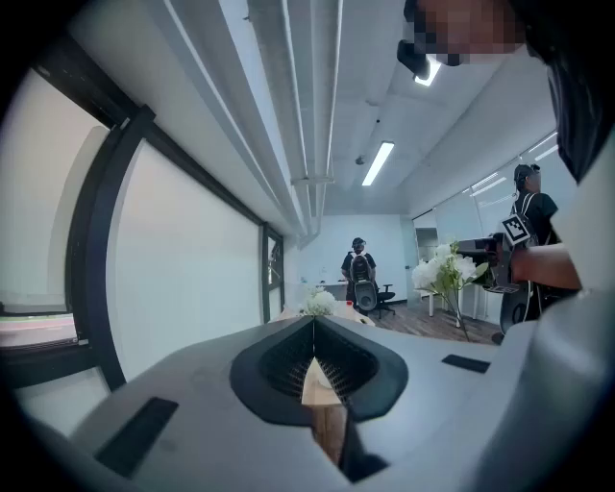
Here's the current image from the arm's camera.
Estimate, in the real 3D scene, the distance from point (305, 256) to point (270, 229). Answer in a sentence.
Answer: Measured in 3D, the distance from point (305, 256) to point (270, 229) is 1.63 m.
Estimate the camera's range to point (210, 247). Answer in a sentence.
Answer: Point (210, 247) sits 0.93 m from the camera.
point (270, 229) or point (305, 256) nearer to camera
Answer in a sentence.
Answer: Of point (305, 256) and point (270, 229), the one nearer the lens is point (270, 229).
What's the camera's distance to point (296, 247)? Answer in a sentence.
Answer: Looking through the camera, point (296, 247) is about 2.71 m away.
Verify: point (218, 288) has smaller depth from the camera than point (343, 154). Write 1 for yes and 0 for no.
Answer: 1
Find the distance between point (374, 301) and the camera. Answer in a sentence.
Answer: From the look of it, point (374, 301) is 1.99 m from the camera.
